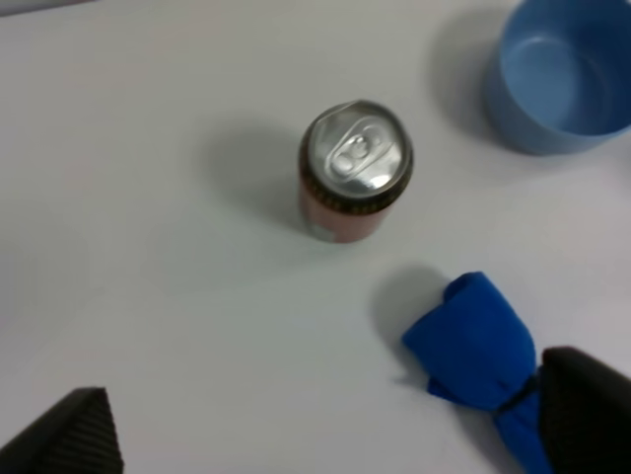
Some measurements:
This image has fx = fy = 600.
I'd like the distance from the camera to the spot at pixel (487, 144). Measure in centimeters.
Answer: 44 centimeters
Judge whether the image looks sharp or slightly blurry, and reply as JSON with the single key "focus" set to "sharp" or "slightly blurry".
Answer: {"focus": "slightly blurry"}
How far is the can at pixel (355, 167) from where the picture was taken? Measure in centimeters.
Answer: 31 centimeters
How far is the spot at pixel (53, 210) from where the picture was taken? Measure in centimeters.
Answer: 41 centimeters
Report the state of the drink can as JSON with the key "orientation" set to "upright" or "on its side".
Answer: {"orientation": "upright"}
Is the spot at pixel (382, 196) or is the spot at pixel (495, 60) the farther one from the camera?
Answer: The spot at pixel (495, 60)
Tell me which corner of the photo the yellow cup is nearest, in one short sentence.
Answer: The cup is blue, not yellow, and it is nearest the top right corner.
